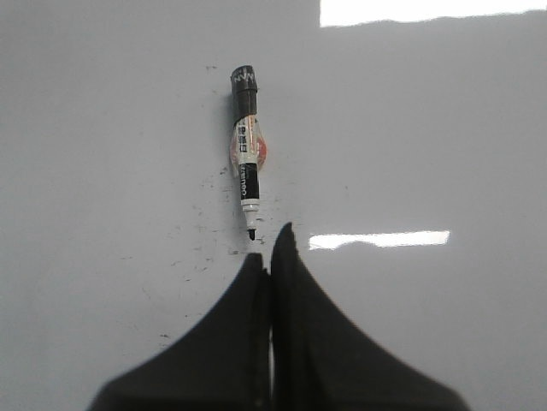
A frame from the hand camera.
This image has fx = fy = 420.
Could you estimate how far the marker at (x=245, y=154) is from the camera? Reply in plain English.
The distance between the lens and the marker at (x=245, y=154) is 12.7 inches.
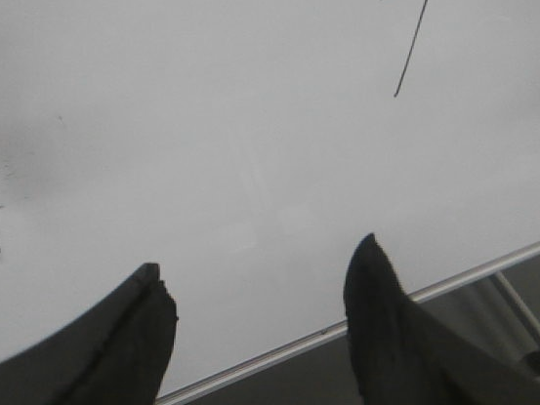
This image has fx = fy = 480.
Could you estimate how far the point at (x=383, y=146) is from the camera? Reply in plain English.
The distance between the lens and the point at (x=383, y=146) is 16.2 inches.
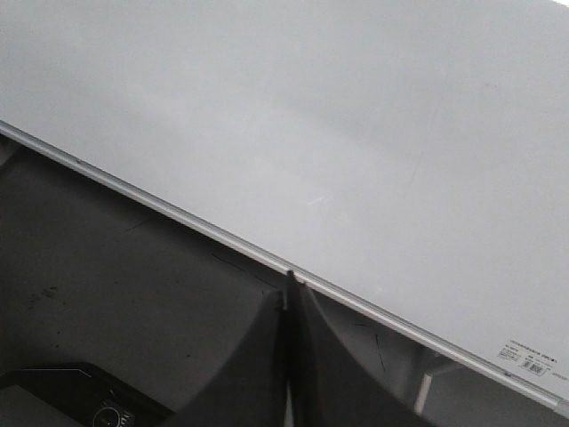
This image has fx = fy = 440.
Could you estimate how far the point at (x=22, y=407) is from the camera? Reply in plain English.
The distance between the lens and the point at (x=22, y=407) is 30.5 inches.
